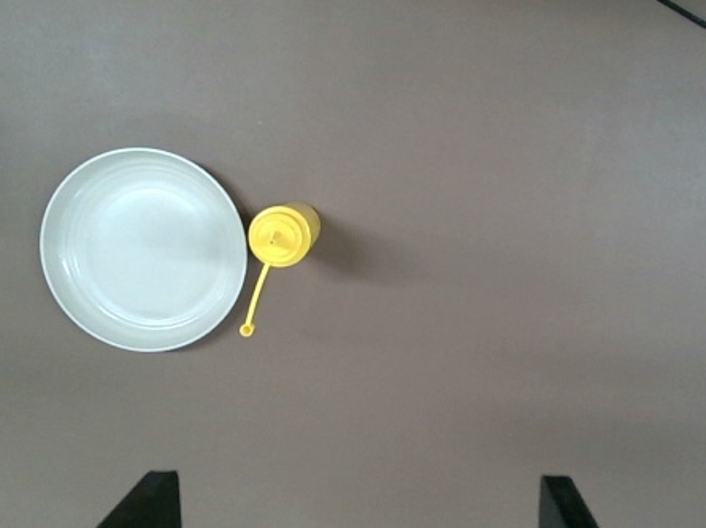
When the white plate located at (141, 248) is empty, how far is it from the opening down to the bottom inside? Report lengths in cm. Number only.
2
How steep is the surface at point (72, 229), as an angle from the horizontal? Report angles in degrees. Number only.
24
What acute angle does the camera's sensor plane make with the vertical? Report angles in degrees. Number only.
82
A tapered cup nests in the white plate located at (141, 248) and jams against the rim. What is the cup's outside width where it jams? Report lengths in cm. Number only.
18
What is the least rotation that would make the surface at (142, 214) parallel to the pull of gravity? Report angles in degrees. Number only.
89
